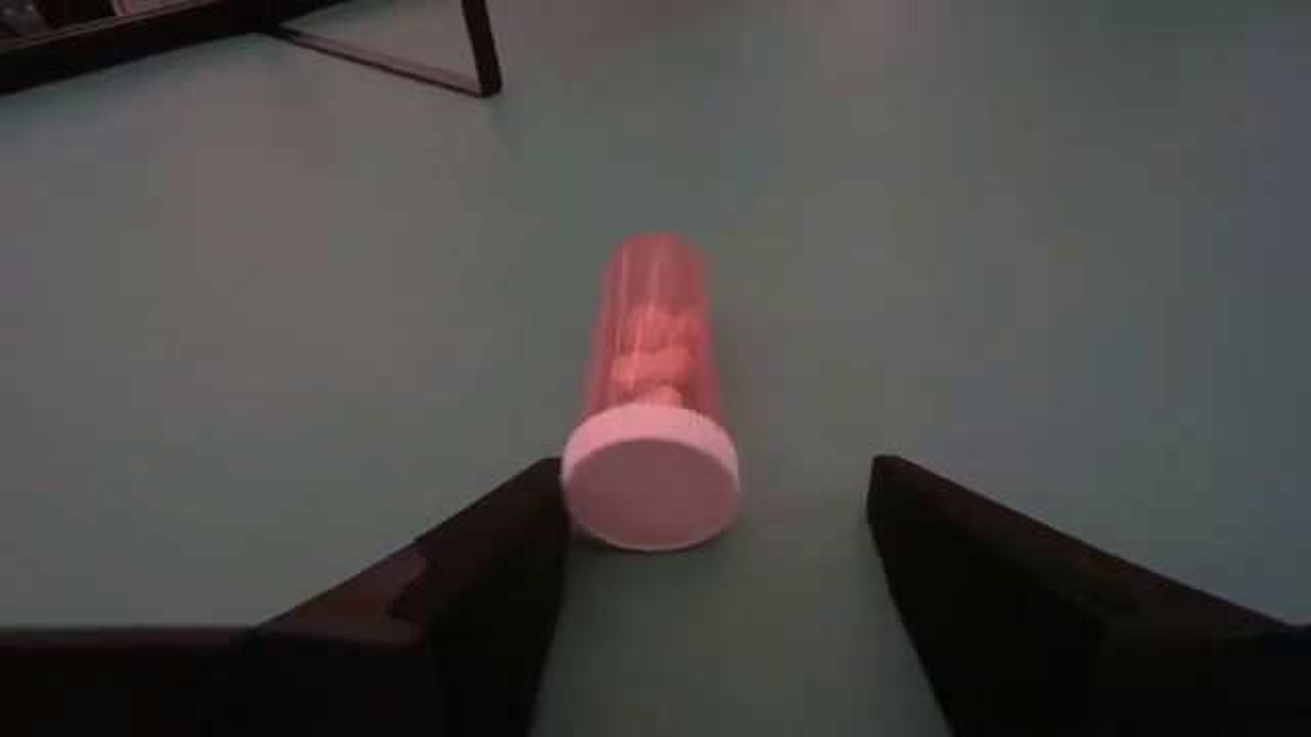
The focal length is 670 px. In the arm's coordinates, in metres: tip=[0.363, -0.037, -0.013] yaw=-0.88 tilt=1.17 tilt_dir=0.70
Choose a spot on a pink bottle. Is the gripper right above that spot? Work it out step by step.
Pink bottle: pixel (654, 400)
Spot straight below the gripper: (722, 490)
Error right in the image ≈ -0.010 m
Error up in the image ≈ 0.002 m
Image right, in the arm's axes = (cos(yaw), sin(yaw)) = (cos(-0.88), sin(-0.88)) = (0.637, -0.771)
Image up, in the arm's axes = (-sin(yaw), cos(yaw)) = (0.771, 0.637)
Move = error right × image right + error up × image up = -0.010 × (0.637, -0.771) + 0.002 × (0.771, 0.637) = (-0.005, 0.009) m
Goal = tip + move = (0.363, -0.037) + (-0.005, 0.009) = (0.358, -0.028) m
Length of the move = √((-0.005)² + 0.009²) = 0.010 m
Lined up (within 0.02 m)? 0.010 < 0.02, so yes
